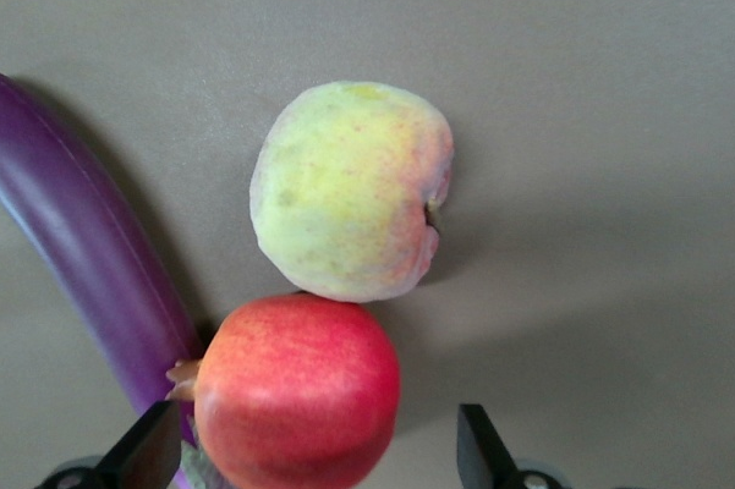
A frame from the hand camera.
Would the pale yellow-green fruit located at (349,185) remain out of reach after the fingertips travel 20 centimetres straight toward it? No
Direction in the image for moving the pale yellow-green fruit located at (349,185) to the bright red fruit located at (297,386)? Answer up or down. down
